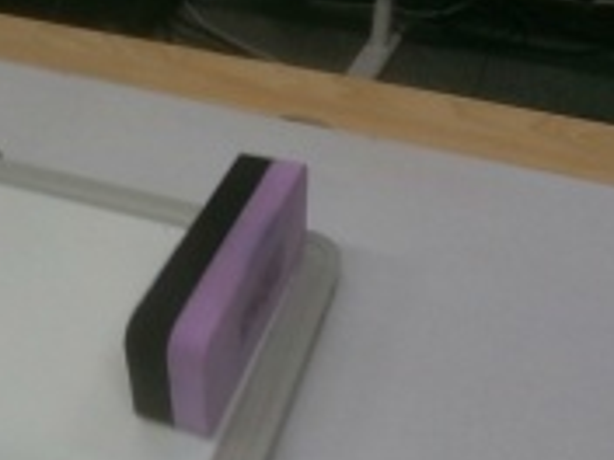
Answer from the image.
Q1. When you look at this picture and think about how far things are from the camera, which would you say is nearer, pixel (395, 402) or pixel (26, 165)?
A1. pixel (395, 402)

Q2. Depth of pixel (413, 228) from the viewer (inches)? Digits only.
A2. 15

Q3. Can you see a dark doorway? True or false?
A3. False.

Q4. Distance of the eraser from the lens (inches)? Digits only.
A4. 10

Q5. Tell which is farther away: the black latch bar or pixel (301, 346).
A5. Not in this picture.

